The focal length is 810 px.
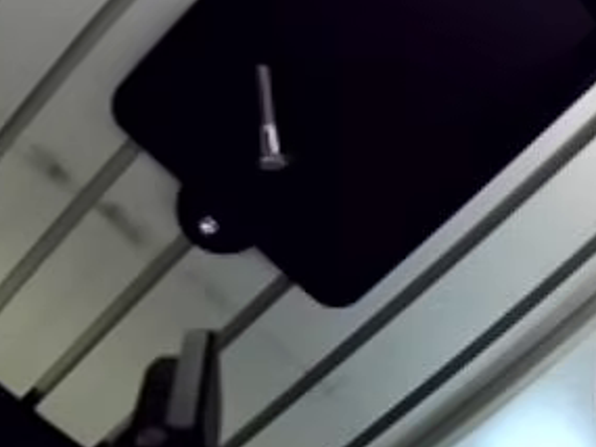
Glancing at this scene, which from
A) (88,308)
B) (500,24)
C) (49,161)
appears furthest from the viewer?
(88,308)

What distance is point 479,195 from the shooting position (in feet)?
1.259

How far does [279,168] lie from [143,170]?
6.6 cm

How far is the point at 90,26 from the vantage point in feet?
1.175

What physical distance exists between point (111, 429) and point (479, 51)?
0.279 m

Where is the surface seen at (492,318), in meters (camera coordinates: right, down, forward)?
(0.101, 0.049, 0.409)

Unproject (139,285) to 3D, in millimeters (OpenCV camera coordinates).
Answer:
(-81, 31, 405)

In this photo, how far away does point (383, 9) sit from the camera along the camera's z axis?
34.6cm

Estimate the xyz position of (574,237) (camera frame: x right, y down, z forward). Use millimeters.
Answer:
(141, 6, 394)

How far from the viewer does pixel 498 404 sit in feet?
1.372

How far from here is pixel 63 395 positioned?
423 millimetres

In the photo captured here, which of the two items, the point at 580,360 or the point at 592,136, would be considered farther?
the point at 580,360

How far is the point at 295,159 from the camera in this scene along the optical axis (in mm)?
366

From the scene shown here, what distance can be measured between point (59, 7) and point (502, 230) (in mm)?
238

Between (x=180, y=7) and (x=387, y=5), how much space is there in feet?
0.302

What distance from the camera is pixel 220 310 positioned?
40.4cm

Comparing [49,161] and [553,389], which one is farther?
[553,389]

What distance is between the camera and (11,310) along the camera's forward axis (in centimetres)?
40.4

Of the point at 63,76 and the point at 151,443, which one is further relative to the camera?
the point at 63,76

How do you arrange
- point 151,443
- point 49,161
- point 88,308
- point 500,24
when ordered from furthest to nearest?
point 88,308 > point 49,161 > point 500,24 > point 151,443

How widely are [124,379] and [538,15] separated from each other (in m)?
0.280

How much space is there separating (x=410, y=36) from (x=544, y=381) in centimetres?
19.7

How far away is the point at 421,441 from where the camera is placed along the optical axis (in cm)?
43.5
